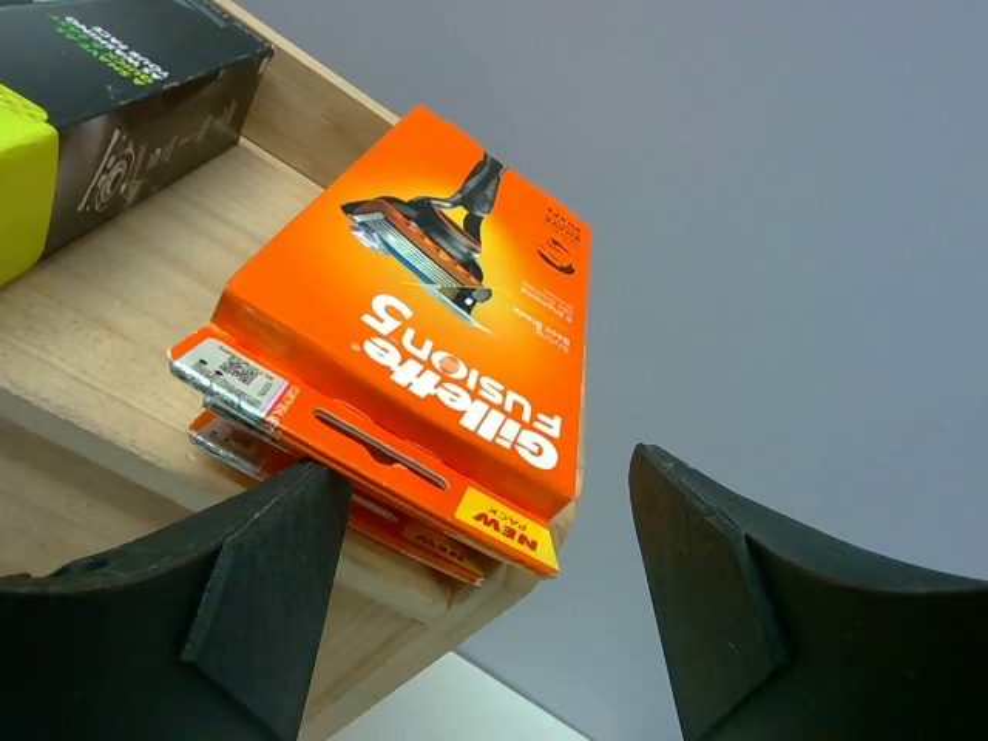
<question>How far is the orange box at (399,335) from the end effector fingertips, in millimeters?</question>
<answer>37 mm.</answer>
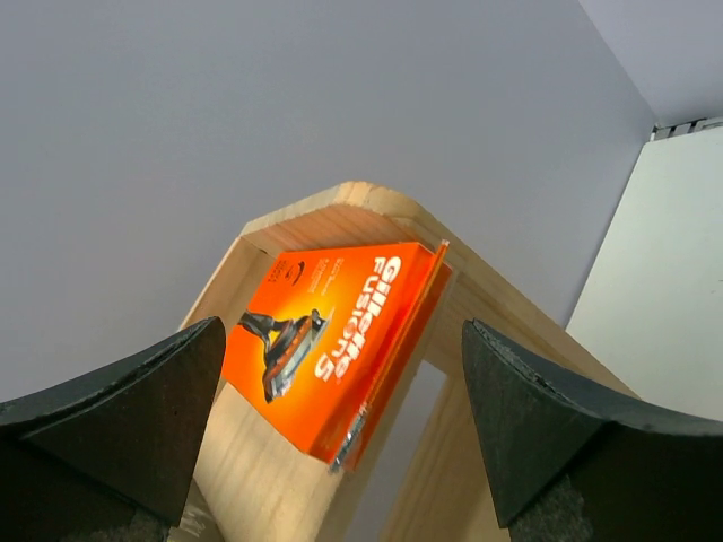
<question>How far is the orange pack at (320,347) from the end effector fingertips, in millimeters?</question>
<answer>69 mm.</answer>
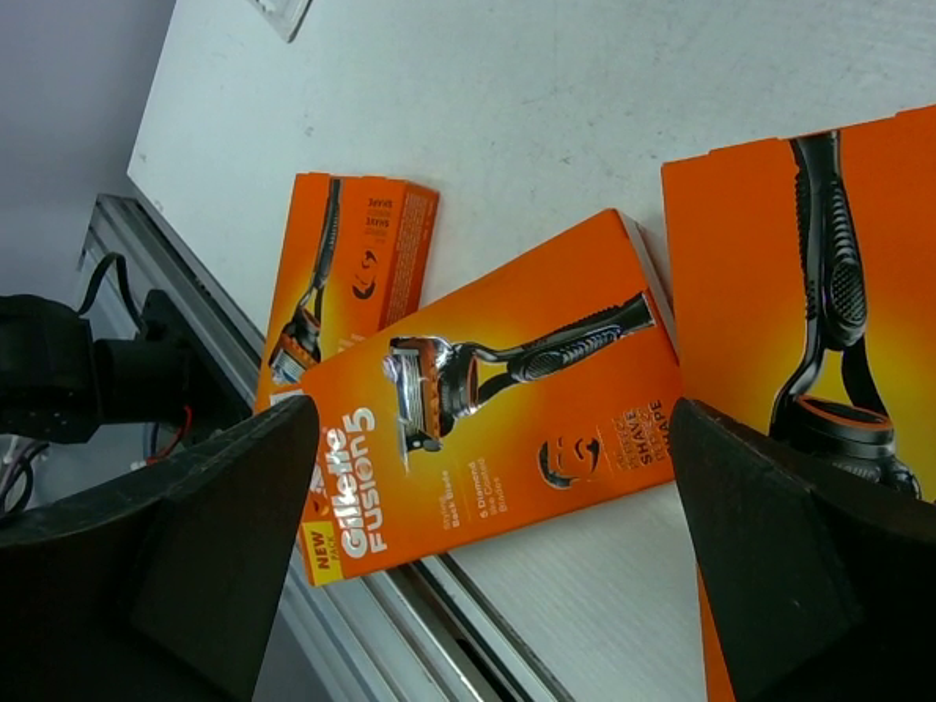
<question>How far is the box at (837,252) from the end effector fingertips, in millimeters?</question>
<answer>109 mm.</answer>
